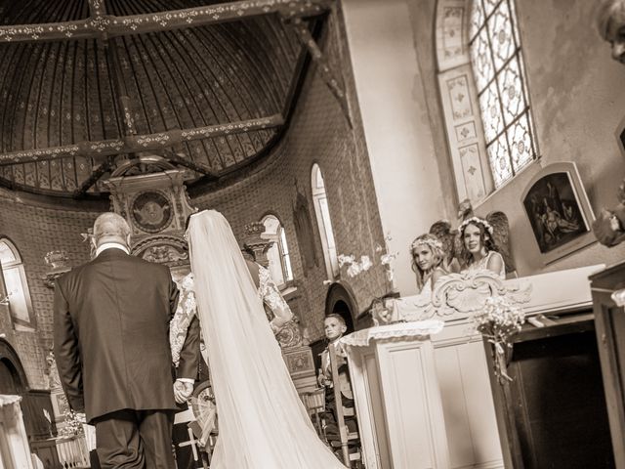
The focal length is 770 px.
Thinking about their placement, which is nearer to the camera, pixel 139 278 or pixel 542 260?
pixel 139 278

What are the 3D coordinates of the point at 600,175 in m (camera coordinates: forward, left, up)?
(6.79, -2.54, 0.52)

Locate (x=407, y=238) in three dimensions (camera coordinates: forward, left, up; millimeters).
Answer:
(10922, -1356, -63)

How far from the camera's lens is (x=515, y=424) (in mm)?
4465

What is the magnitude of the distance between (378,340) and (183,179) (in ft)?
43.5

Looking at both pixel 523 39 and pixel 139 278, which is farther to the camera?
pixel 523 39

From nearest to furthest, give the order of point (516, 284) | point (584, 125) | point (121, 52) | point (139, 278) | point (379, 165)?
point (139, 278) < point (516, 284) < point (584, 125) < point (379, 165) < point (121, 52)

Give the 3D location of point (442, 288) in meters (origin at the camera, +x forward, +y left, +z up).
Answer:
(5.74, -0.98, -0.41)

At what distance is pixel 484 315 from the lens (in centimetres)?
449

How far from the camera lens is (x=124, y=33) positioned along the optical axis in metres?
11.9

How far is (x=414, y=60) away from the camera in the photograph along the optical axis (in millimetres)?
11539

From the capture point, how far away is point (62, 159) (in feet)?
62.8

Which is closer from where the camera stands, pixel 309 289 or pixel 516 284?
pixel 516 284

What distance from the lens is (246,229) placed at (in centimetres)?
1705

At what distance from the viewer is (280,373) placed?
4.94 m

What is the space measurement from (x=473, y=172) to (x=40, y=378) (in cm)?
1093

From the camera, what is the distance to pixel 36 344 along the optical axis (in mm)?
16969

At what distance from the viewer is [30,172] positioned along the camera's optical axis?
60.5 ft

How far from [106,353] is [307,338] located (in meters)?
12.9

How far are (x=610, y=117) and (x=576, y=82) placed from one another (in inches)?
28.0

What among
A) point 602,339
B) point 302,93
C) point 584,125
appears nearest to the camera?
point 602,339

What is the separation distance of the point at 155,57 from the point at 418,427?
1551cm

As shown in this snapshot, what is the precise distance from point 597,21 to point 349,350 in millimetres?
3739
